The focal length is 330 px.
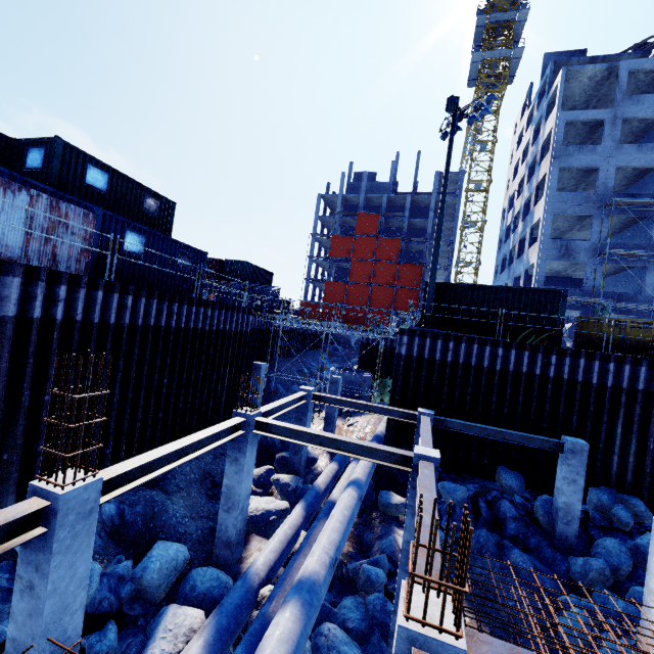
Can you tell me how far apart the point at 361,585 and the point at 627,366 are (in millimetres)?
12745

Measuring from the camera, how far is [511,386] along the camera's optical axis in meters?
14.0

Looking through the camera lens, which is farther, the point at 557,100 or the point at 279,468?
the point at 557,100

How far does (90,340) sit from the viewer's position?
9.27 meters

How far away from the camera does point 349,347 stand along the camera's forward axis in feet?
147

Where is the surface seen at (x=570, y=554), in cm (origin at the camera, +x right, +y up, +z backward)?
(811, -757, -1088)

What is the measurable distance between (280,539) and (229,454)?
2.83 metres

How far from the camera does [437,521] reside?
3053mm

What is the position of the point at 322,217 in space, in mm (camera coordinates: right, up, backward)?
(-836, 19978, -59469)

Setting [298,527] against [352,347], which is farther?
[352,347]

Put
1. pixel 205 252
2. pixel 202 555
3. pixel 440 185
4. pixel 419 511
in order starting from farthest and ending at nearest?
pixel 440 185 > pixel 205 252 > pixel 202 555 > pixel 419 511

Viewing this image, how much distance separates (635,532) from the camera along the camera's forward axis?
37.5 feet

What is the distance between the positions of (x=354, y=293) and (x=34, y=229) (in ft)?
155

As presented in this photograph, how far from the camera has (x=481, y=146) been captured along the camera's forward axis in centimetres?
4125

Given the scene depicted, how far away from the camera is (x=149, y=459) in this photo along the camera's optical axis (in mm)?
5961

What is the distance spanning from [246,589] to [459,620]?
6.32 metres

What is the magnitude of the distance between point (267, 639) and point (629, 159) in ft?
124

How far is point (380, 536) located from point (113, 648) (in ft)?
27.5

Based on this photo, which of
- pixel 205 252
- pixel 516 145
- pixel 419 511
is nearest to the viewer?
pixel 419 511

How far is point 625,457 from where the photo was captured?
41.8 ft

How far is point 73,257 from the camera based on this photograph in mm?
10867

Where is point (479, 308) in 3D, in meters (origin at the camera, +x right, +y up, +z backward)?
(7.37, 0.91, -15.77)

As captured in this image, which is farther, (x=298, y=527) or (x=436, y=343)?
(x=436, y=343)
